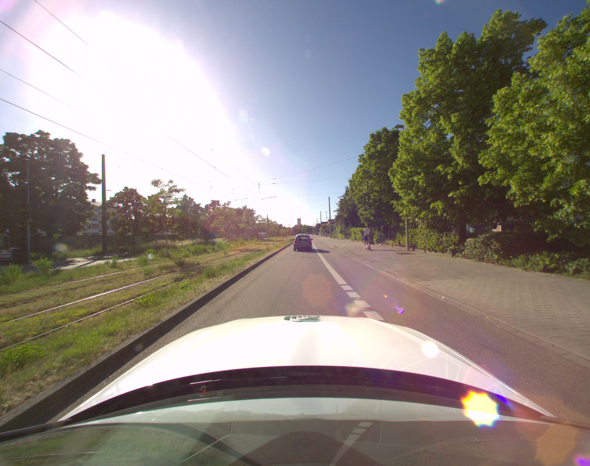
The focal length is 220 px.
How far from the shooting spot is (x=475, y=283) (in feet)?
19.2

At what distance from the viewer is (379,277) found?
7391mm

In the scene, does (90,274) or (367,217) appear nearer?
(90,274)

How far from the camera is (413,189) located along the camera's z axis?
11.8 metres

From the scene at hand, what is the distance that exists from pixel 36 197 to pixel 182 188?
1511 cm

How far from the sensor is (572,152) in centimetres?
468

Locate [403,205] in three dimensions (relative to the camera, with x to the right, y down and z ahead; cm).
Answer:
(609, -149, 1292)

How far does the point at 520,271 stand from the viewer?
6990 mm

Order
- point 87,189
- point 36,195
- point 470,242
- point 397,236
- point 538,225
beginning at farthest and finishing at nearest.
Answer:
point 87,189 > point 36,195 > point 397,236 > point 470,242 > point 538,225

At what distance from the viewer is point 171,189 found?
57.7 feet

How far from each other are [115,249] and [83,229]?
4611mm

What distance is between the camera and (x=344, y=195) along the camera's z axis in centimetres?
4541

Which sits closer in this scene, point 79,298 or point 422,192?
point 79,298

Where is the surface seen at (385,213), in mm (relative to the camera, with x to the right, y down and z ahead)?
(8078, -1695, 20625)

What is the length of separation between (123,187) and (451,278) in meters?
41.1

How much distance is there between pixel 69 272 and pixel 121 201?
28.0 metres

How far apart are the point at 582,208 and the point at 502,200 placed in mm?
3319

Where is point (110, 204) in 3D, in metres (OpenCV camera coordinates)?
(-27.73, -3.88, 32.37)

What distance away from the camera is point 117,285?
7.47m

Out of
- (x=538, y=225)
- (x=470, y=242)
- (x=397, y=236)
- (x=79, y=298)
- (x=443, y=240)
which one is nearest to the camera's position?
(x=79, y=298)

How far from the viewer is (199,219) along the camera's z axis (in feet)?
168

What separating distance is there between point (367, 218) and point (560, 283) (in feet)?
50.7
